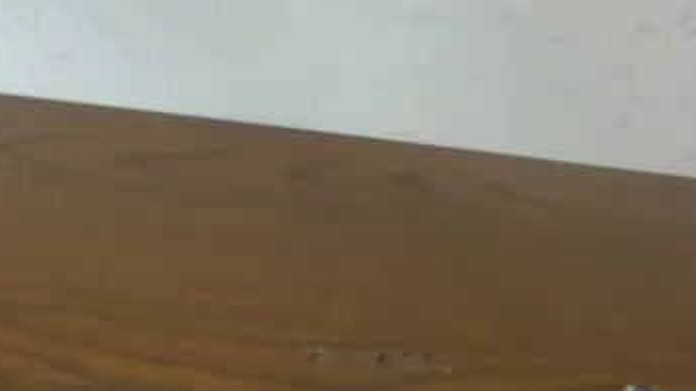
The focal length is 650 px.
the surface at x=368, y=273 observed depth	0.427 meters
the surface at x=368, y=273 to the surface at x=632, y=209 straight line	0.263 meters
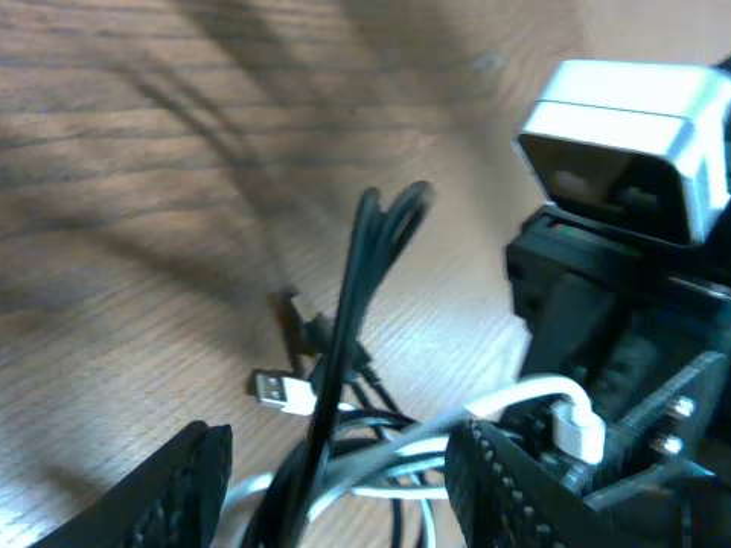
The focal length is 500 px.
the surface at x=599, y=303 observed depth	0.147 meters
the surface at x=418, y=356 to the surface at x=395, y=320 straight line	0.033 meters
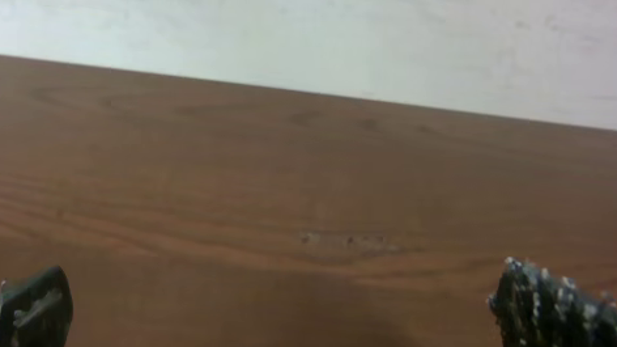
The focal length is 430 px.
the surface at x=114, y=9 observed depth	0.526 meters
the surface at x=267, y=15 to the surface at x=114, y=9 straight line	0.202 meters
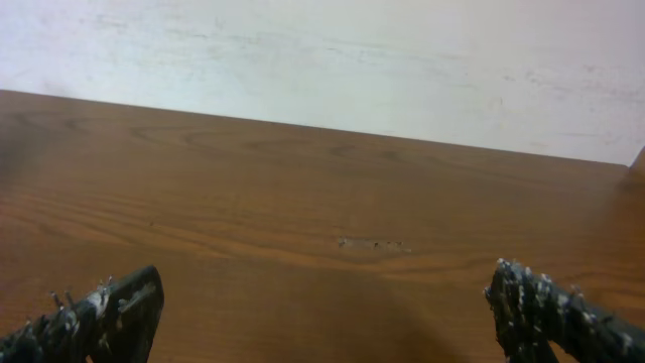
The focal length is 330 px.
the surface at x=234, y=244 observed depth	0.338 meters
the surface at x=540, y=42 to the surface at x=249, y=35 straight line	0.449 meters
